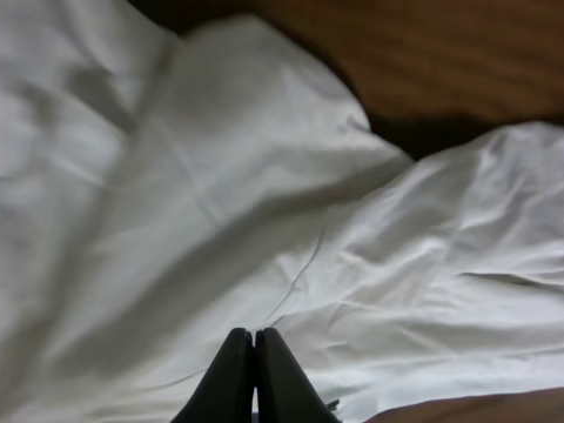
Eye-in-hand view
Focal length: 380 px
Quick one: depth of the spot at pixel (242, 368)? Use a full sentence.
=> The depth at the spot at pixel (242, 368) is 7.1 centimetres.
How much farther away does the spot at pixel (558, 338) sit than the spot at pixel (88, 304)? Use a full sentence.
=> The distance from the camera to the spot at pixel (558, 338) minus the distance to the spot at pixel (88, 304) comes out to 7.9 centimetres.
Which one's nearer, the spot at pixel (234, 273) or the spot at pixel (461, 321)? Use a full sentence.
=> In this photo, of the spot at pixel (234, 273) and the spot at pixel (461, 321), the one closer to the camera is the spot at pixel (234, 273).
